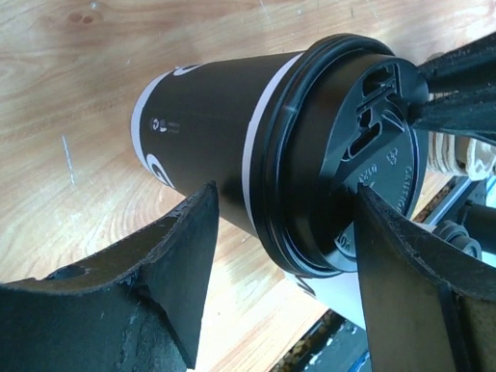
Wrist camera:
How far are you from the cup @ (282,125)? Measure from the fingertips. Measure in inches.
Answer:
1.3 in.
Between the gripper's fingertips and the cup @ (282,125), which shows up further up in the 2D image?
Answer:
The cup @ (282,125).
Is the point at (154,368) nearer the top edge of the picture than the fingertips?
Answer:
No.
